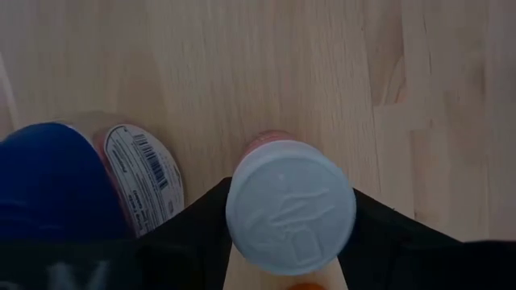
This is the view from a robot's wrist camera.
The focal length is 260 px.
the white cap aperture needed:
3.8 centimeters
